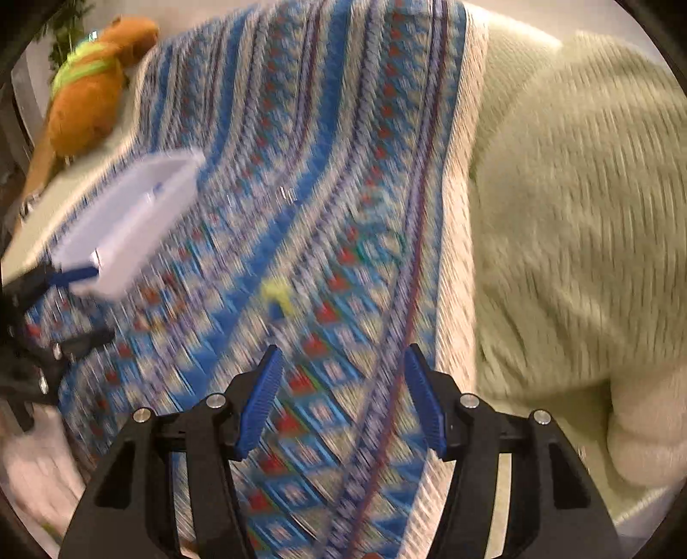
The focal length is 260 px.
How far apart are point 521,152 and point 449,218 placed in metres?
0.145

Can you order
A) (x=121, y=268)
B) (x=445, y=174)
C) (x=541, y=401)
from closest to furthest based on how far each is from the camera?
(x=541, y=401) → (x=121, y=268) → (x=445, y=174)

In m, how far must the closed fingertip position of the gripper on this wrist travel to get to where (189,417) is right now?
0.081

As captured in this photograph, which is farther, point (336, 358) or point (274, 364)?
point (336, 358)

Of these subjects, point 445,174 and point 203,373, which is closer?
point 203,373

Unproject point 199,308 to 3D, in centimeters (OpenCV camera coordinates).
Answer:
(-15.4, 2.5, 25.7)

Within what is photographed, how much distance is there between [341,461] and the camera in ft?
0.557

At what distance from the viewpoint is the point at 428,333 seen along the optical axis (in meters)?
0.233

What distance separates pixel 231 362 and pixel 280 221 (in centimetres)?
19.0

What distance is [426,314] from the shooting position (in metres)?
0.246

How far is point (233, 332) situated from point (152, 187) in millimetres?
395

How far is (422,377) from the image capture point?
0.291 feet

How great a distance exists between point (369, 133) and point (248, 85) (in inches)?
9.74

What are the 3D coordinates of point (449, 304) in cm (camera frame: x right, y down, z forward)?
(11.0, 1.9, 25.1)

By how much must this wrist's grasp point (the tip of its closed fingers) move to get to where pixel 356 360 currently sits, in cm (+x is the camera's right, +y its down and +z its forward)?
(1.2, 2.8, 9.2)

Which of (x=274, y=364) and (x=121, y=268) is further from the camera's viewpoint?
(x=121, y=268)

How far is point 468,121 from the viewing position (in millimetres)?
317

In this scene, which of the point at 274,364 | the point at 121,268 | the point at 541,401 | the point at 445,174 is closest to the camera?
the point at 274,364

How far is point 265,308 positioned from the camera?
256mm

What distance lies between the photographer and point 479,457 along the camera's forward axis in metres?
0.049

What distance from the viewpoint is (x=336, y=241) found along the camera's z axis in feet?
1.004

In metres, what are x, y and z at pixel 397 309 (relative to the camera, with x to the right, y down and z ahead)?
(0.055, 0.023, 0.251)

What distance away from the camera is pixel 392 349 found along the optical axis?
0.742ft

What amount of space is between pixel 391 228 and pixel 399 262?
0.180 ft

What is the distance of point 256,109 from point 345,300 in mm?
387

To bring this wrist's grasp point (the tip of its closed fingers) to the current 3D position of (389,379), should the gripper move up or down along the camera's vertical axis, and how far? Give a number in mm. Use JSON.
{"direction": "down", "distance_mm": 42}

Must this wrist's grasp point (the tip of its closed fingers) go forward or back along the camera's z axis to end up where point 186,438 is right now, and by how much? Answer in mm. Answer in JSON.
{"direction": "back", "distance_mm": 74}
